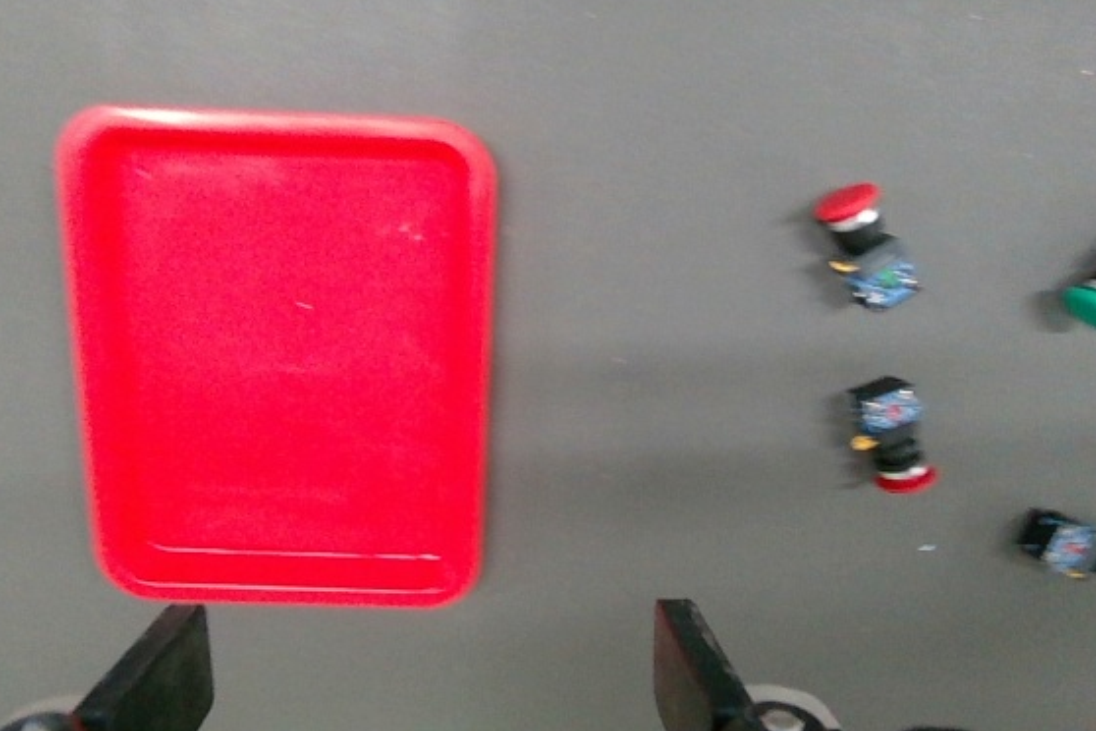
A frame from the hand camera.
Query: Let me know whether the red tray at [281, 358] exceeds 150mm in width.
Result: Yes.
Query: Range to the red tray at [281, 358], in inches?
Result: 20.4
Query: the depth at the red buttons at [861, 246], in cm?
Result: 48.5
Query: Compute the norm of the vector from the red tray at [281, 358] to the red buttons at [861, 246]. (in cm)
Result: 38.7
